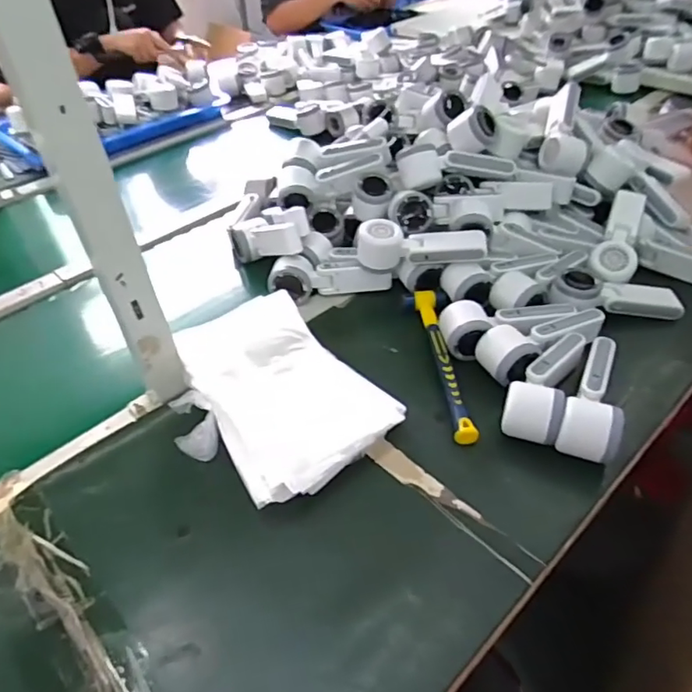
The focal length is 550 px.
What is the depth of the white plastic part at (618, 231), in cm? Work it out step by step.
Edge pixels: (630, 191), (608, 282)
Real size ≈ 12.7 cm
Apparent size = √((630 − 608)² + (282 − 191)²) = 94 px
Depth = focal length × real size / apparent size = 550 × 12.7 / 94 = 74.3 cm
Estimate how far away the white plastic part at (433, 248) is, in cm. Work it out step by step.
Edge pixels: (355, 244), (487, 244)
Real size ≈ 17.7 cm
Apparent size = 487 − 355 = 132 px
Depth = focal length × real size / apparent size = 550 × 17.7 / 132 = 73.8 cm
